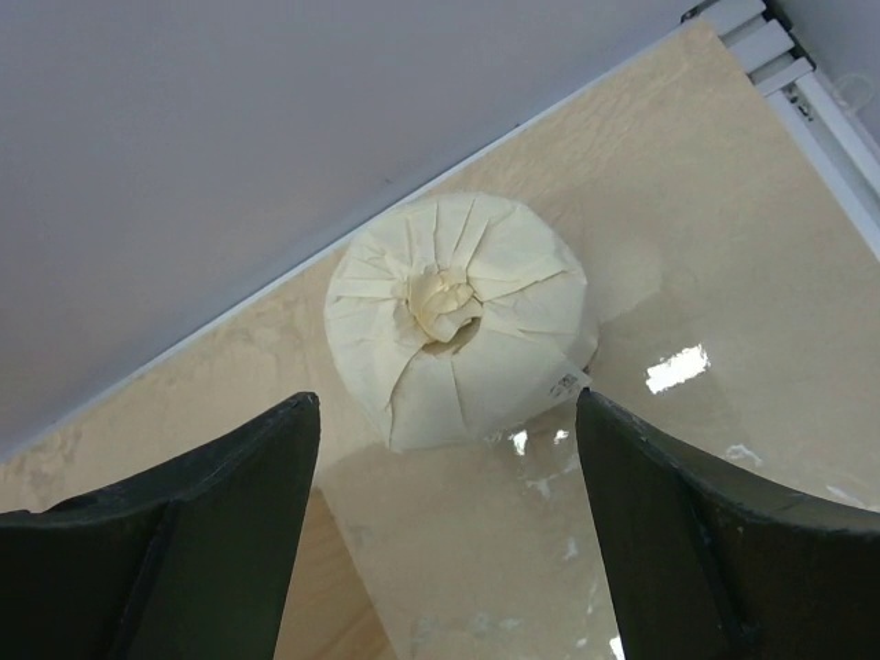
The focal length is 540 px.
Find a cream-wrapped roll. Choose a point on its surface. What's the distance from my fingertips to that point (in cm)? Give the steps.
Where the fingertips would meet: at (445, 403), depth ≈ 14.9 cm
Cream-wrapped roll: at (462, 330), depth ≈ 22.8 cm
Ahead = object depth − fingertip depth = 22.8 − 14.9 = 7.9 cm
Right of the fingertips ≈ 0.6 cm
Down from the fingertips ≈ -2.1 cm
Total distance = √(ahead² + right² + down²) = √(7.9² + 0.6² + (-2.1)²) = 8.2 cm
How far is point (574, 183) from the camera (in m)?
0.331
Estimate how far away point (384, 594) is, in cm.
34.0
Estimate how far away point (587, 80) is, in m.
0.339
